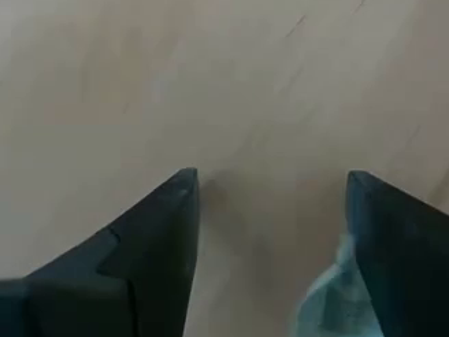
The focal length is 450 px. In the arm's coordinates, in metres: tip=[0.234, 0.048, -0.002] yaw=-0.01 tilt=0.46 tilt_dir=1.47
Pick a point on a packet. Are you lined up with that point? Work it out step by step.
Packet: pixel (329, 303)
Where the gripper would land: (274, 189)
Offset right in the image ≈ 0.013 m
Offset up in the image ≈ -0.028 m
Image right, in the arm's axes = (cos(yaw), sin(yaw)) = (cos(-0.01), sin(-0.01)) = (1.000, -0.010)
Image up, in the arm's axes = (-sin(yaw), cos(yaw)) = (0.010, 1.000)
Move = offset right · image right + offset up · image up = 0.013 · (1.000, -0.010) + (-0.028) · (0.010, 1.000) = (0.013, -0.028) m
Goal = tip + move = (0.234, 0.048) + (0.013, -0.028) = (0.247, 0.020) m
Length of the move = √(0.013² + (-0.028)²) = 0.031 m
Lined up (within 0.02 m)? 0.031 ≥ 0.02, so no
